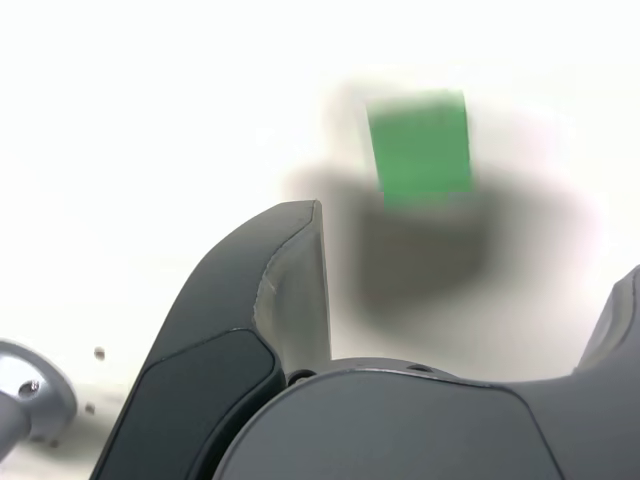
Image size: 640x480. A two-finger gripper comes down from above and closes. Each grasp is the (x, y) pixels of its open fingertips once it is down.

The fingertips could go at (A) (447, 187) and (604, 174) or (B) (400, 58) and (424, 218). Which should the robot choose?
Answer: B

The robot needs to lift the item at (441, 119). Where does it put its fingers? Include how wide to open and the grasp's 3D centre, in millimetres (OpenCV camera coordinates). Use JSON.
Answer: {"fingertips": [[352, 154], [481, 134]], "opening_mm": 64, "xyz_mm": [49, -48, 195]}

